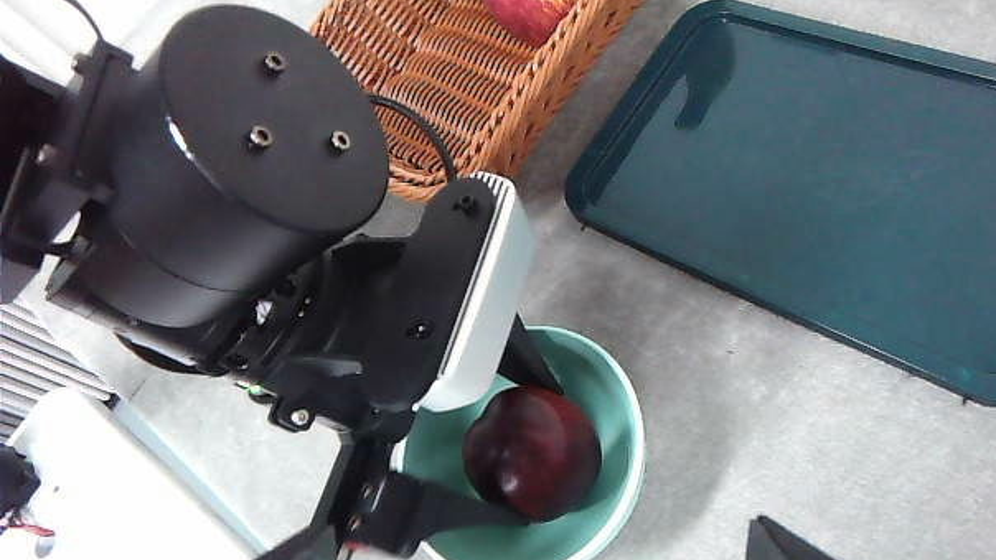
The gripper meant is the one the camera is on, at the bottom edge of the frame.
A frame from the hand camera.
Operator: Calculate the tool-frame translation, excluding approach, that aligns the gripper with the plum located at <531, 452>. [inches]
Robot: 0.2 inches left and 2.8 inches down
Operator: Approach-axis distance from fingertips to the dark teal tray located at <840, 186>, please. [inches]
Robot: 11.1 inches
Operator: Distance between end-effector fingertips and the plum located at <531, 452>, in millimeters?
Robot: 182 millimeters
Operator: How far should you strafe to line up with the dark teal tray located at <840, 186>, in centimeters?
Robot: 15.2 centimeters right
